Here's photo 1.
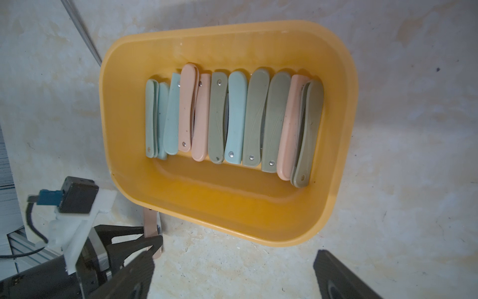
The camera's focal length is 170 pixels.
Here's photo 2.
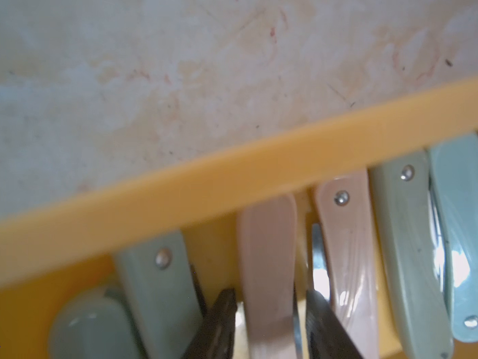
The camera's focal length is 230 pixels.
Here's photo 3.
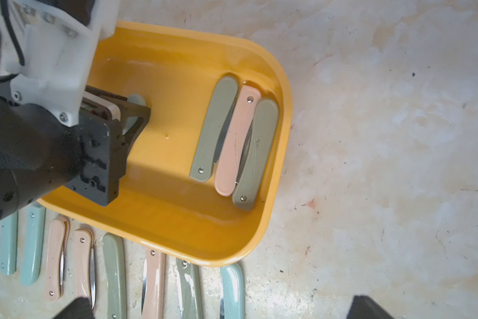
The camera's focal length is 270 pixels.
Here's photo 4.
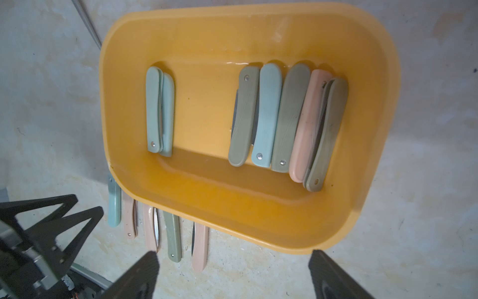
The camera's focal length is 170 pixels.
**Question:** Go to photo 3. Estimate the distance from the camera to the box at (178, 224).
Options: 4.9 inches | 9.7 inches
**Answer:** 9.7 inches

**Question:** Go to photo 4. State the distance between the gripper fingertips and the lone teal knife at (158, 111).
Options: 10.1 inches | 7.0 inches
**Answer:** 7.0 inches

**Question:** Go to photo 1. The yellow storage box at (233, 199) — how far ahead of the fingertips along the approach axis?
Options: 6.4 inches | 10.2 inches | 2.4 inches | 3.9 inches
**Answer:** 3.9 inches

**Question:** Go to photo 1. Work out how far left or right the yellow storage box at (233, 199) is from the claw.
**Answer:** 0.2 inches to the left.

